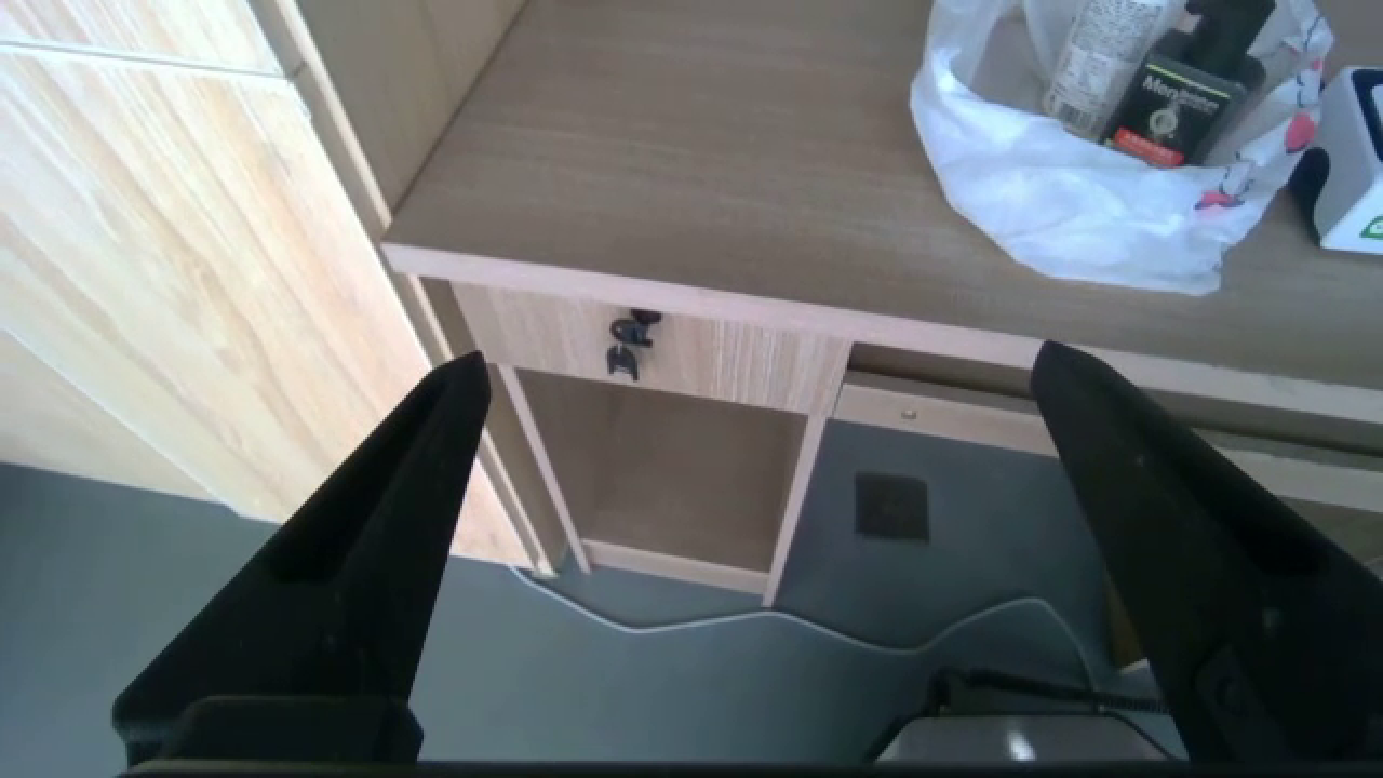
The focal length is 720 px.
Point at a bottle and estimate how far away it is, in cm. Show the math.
Position in the image: (1198, 76)
Endpoints: (1155, 45), (1237, 109)
Apparent span = sqrt((1237 - 1155)^2 + (109 - 45)^2) = 104 px
Actual span: about 6.1 cm
Distance = focal length * actual span / apparent span = 720 * 6.1 / 104 = 42.2 cm
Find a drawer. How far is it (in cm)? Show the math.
Position in the image: (718, 359)
Endpoints: (465, 316), (840, 376)
Apparent span = sqrt((840 - 465)^2 + (376 - 316)^2) = 380 px
Actual span: about 28.8 cm
Distance = focal length * actual span / apparent span = 720 * 28.8 / 380 = 54.6 cm
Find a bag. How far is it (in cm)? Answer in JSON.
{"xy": [1107, 219], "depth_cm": 41.2}
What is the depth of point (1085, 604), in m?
1.071
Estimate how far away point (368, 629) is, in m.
0.089
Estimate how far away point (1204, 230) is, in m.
0.435
